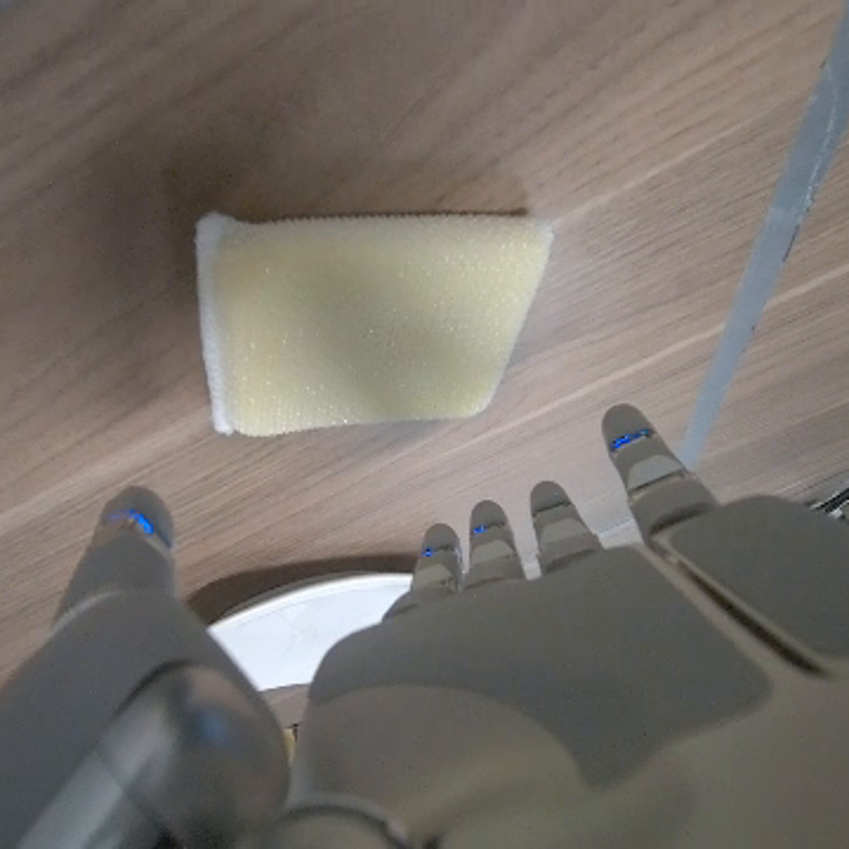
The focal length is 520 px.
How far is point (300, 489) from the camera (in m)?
0.258
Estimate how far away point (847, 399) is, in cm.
37.1
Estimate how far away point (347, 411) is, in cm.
19.0
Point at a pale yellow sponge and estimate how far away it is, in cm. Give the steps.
Position in the image: (364, 310)
Edge pixels: (201, 325), (520, 325)
Span in the image = 520 - 201 = 319 px
Physical span ≈ 10.4 cm
Distance from the camera = focal length · physical span / span in the image = 520 · 10.4 / 319 = 17.0 cm
